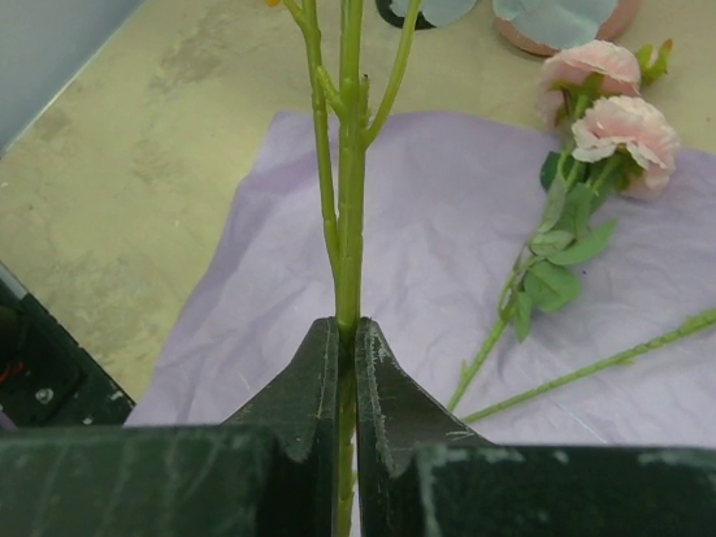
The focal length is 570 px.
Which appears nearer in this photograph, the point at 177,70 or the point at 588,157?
the point at 588,157

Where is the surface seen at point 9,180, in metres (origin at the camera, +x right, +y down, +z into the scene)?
(-0.403, -0.102, 0.643)

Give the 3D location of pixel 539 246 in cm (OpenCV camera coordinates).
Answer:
(12.3, -1.5, 38.3)

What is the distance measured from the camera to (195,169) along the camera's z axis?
22.24 inches

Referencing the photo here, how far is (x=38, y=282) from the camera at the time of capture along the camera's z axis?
0.56 metres

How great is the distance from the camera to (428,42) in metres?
0.55

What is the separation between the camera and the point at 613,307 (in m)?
0.39

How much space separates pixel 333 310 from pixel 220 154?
0.22 metres

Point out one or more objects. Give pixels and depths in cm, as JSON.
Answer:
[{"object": "paper", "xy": [416, 282], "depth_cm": 44.2}]

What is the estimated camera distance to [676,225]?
1.324ft

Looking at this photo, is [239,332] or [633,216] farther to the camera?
[239,332]

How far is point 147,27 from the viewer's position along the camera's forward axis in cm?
68.6

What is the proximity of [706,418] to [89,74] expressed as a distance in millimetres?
720

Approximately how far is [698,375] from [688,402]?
19 mm

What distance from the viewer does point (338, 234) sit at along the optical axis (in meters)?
0.14

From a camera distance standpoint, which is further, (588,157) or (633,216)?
(633,216)

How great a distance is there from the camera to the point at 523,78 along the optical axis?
1.628 ft

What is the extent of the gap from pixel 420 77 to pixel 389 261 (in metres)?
0.19
